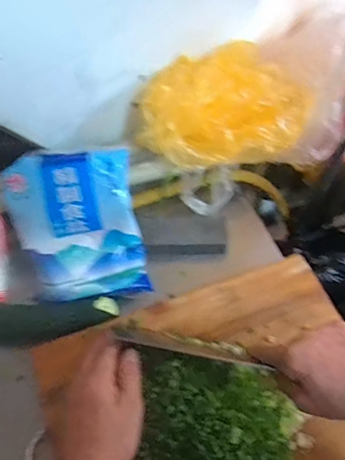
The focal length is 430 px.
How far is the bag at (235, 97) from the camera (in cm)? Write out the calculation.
Edge pixels: (136, 102), (312, 102)
Physical size: about 21.9 cm
Apparent size = 312 - 136 = 176 px
Depth = focal length * physical size / apparent size = 430 * 21.9 / 176 = 53.5 cm
